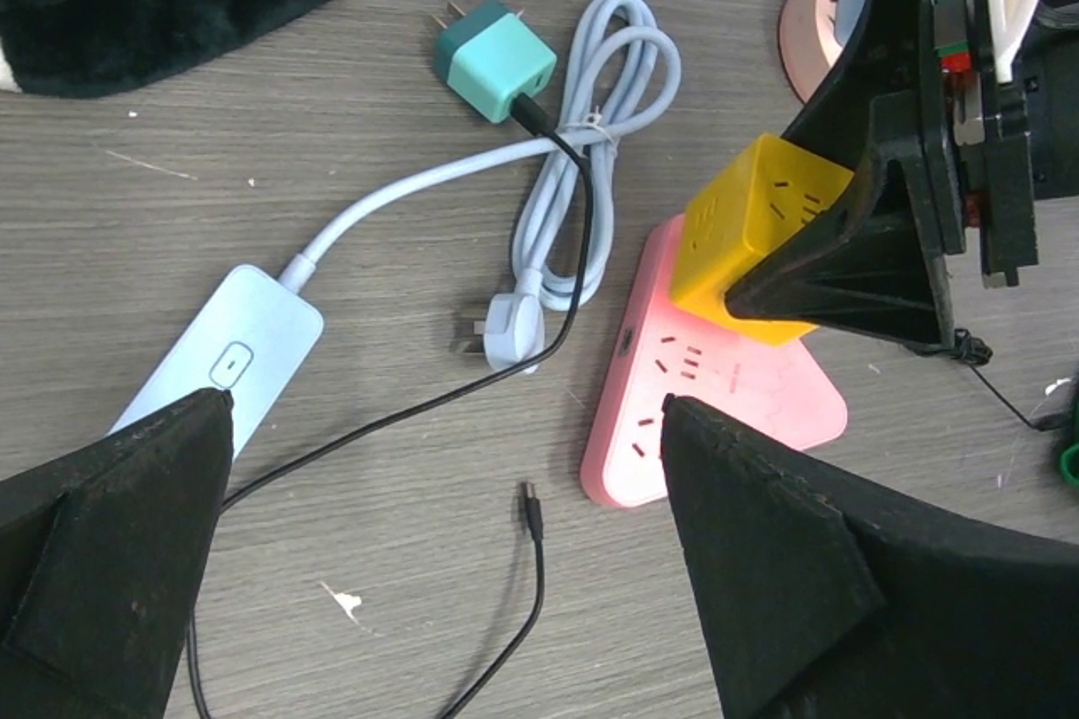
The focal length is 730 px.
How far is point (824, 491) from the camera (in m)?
0.091
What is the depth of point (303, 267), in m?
0.306
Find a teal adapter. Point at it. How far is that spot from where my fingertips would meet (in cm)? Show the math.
Where the fingertips would meet: at (444, 407), depth ≈ 14.9 cm
Teal adapter: at (494, 59), depth ≈ 33.3 cm
Ahead = object depth − fingertip depth = 33.3 − 14.9 = 18.4 cm
Right of the fingertips ≈ 2.0 cm
Down from the fingertips ≈ -13.8 cm
Straight-line distance = √(ahead² + right² + down²) = √(18.4² + 2.0² + (-13.8)²) = 23.1 cm
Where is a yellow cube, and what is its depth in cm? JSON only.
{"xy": [780, 182], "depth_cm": 28.8}
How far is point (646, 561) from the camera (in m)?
0.367
